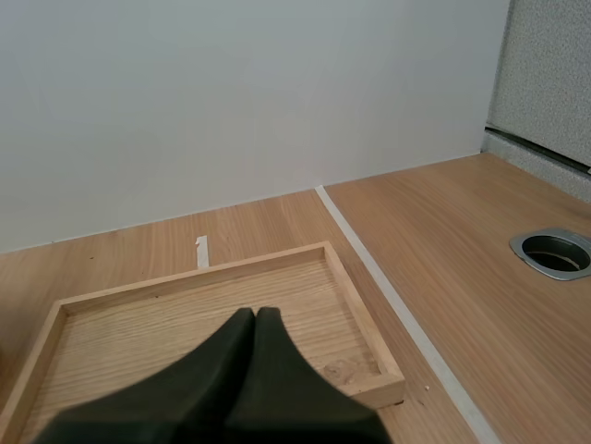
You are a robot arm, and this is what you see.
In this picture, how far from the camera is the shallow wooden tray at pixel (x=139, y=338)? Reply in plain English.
Depth: 29.9 cm.
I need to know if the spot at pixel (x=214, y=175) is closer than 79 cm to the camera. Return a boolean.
True
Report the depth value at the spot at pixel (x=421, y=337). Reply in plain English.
Roughly 28.2 cm.
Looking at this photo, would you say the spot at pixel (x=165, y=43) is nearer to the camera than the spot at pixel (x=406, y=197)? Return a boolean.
True
